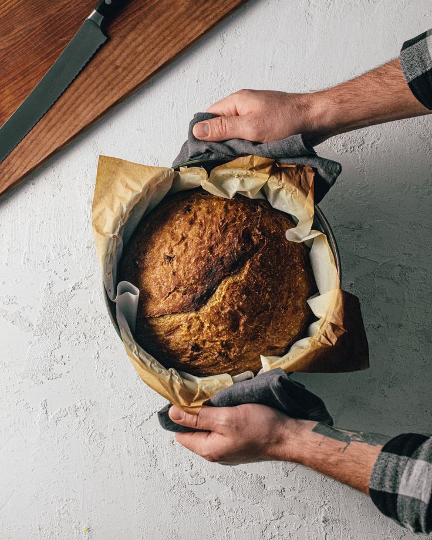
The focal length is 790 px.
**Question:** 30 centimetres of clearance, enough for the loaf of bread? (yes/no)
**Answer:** yes

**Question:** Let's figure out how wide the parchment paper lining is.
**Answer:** 29.6 centimetres

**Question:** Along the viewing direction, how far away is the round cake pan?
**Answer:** 84.5 centimetres

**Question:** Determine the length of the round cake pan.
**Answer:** 24.2 centimetres

